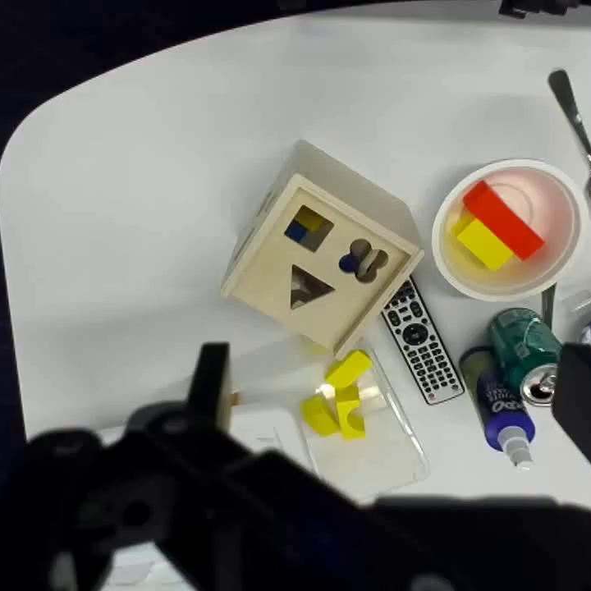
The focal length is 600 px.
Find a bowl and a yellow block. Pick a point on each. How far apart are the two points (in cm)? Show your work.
Bowl: pixel (533, 187), depth ~ 64.9 cm
Yellow block: pixel (315, 411), depth ~ 76.2 cm
Difference across the image ~ 34.8 cm
Depth difference = 76.2 - 64.9 = 11.3 cm
Straight-line distance = sqrt(difference across the image**2 + depth difference**2) = sqrt(34.8**2 + 11.3**2) = 36.6 cm
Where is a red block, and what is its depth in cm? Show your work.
Position in the image: (483, 202)
Opposite edges: (470, 190), (533, 252)
Span in the image = sqrt((533 - 470)**2 + (252 - 190)**2) = 88 px
Physical span ~ 9.5 cm
Distance from the camera = focal length * physical span / span in the image = 600 * 9.5 / 88 = 64.8 cm
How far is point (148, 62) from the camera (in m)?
0.619
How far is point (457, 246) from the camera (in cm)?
65.9
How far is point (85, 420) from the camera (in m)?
0.826
